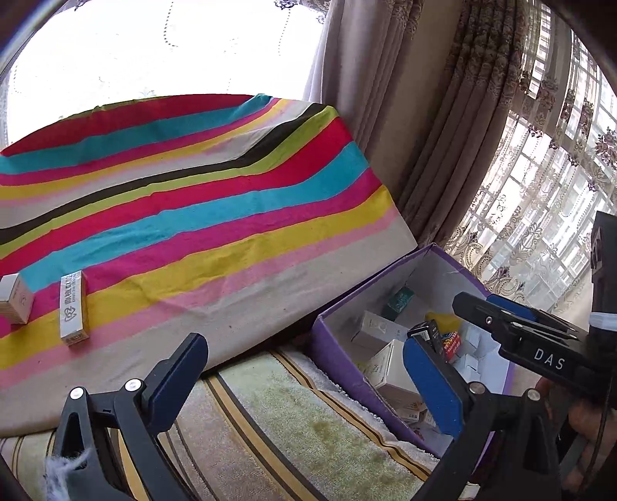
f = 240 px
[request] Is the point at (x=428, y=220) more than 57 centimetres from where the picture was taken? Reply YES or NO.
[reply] YES
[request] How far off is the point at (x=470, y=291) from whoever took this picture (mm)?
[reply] 358 millimetres
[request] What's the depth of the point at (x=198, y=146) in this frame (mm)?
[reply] 486 millimetres
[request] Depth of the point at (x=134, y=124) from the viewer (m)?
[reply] 0.391 metres
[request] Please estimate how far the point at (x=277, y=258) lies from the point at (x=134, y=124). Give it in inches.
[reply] 20.7 inches
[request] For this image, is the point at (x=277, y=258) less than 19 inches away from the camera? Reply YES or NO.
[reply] YES
